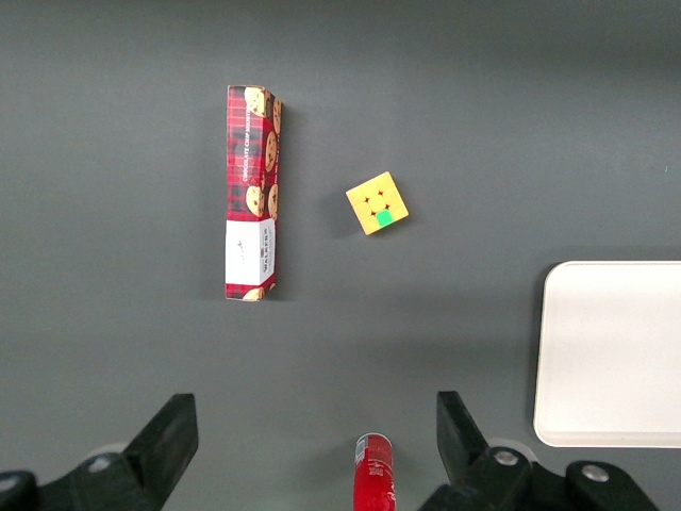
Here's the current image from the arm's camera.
The depth of the red cookie box is 43.3 centimeters.
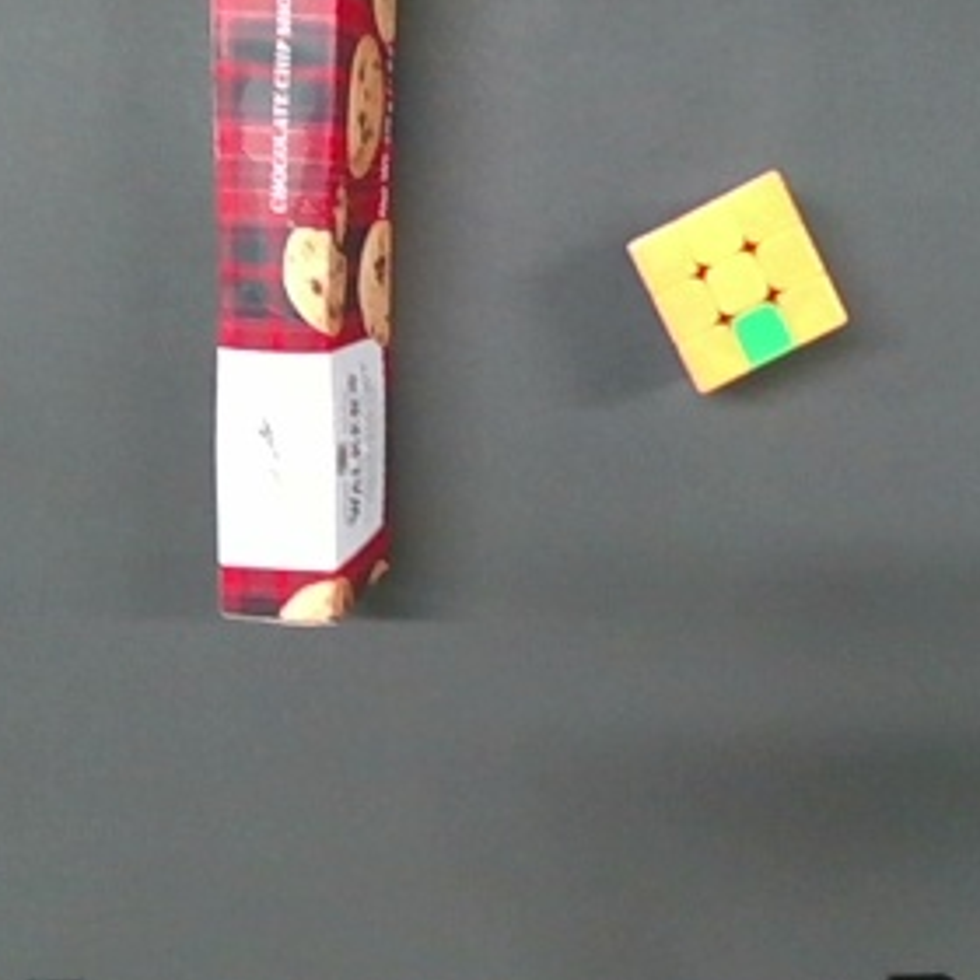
The depth of the cube near 733,274 is 45.6 centimeters.
